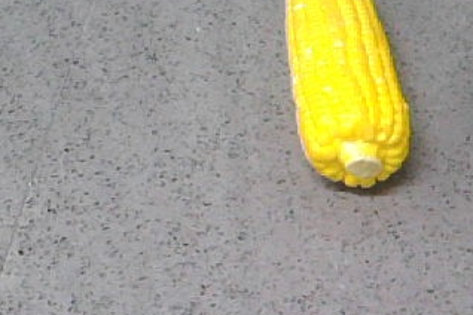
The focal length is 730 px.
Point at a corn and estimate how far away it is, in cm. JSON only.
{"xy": [347, 92], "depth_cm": 31.8}
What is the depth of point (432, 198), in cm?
34.4
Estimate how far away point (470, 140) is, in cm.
36.6
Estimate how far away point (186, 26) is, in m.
0.41
